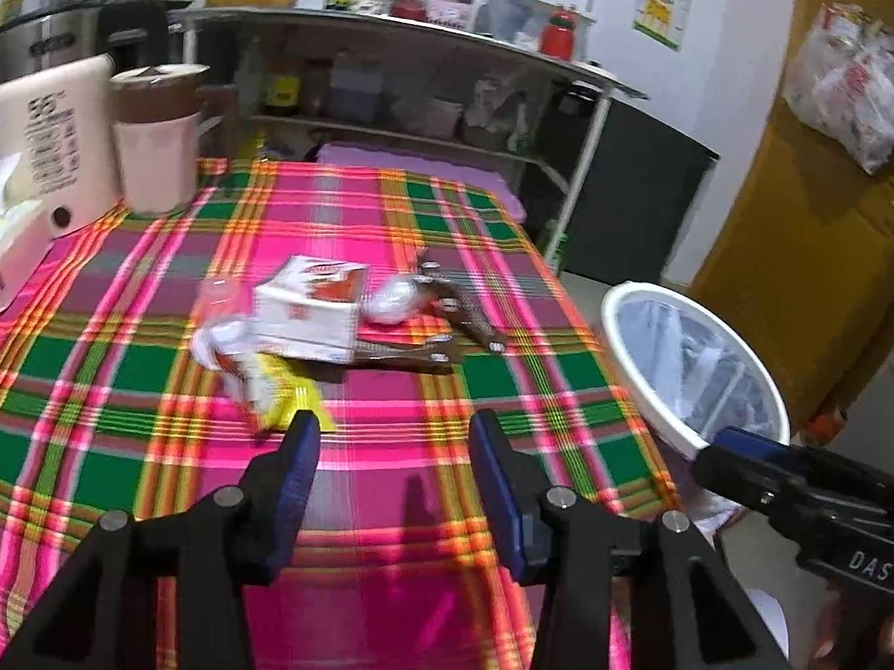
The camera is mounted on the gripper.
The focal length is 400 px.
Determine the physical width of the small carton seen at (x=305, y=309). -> 5.1 centimetres.
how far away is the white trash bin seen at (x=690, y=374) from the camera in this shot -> 37.8 centimetres.
